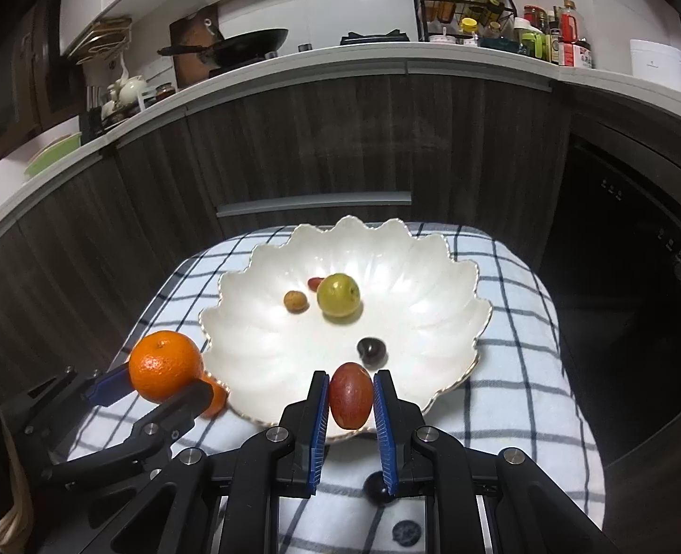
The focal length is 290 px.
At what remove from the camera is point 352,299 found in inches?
12.04

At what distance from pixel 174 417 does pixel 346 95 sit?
2.236ft

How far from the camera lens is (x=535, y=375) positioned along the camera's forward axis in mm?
226

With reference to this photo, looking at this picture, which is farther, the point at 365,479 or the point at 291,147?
the point at 291,147

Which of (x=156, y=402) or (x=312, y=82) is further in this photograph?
(x=312, y=82)

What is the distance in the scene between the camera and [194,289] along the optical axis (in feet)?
1.361

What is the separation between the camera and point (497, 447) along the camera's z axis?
0.183m

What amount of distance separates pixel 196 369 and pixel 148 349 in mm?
30

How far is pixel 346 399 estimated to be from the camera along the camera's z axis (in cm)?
10.4

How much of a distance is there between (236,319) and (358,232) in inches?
7.34

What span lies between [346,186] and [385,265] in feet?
1.423

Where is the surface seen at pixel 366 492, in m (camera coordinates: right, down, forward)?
(0.018, 0.157, 0.170)

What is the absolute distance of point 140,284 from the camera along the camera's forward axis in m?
0.924

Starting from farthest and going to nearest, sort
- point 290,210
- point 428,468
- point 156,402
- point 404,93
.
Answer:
1. point 290,210
2. point 404,93
3. point 156,402
4. point 428,468

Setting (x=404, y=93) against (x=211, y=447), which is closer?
(x=211, y=447)

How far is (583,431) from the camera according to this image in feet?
0.550

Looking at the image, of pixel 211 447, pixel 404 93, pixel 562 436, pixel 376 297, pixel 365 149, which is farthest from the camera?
pixel 365 149

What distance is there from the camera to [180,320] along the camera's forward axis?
0.365m

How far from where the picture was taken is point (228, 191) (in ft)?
2.581

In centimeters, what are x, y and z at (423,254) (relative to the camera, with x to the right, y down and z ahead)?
(9.8, -2.7, 33.3)

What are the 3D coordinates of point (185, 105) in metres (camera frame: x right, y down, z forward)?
(-0.429, -0.483, 0.614)

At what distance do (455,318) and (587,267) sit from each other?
482 millimetres

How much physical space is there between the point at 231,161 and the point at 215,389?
0.667 metres
